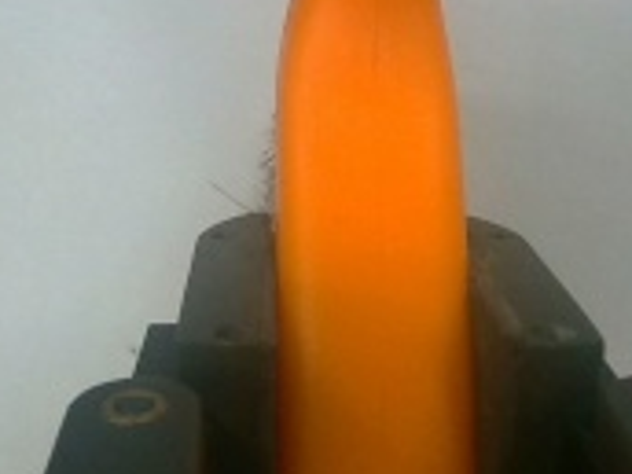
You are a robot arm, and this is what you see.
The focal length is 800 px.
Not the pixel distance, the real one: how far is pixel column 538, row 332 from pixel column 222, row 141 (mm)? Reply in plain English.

A string stretched from pixel column 538, row 332 to pixel column 222, row 141 would measure 111 mm.

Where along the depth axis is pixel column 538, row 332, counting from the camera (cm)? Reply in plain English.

The distance from the camera to pixel column 538, row 332 is 7.7 cm.

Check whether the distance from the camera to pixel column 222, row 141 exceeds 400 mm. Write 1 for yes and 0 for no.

0

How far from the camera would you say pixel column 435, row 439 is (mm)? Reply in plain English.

The camera sees pixel column 435, row 439 at a depth of 82 mm.

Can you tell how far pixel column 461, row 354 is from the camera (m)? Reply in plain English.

The estimated depth of pixel column 461, row 354 from the camera is 0.085 m.

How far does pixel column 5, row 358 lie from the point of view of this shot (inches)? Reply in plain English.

From the viewpoint of this photo, pixel column 5, row 358 is 6.8 in away.

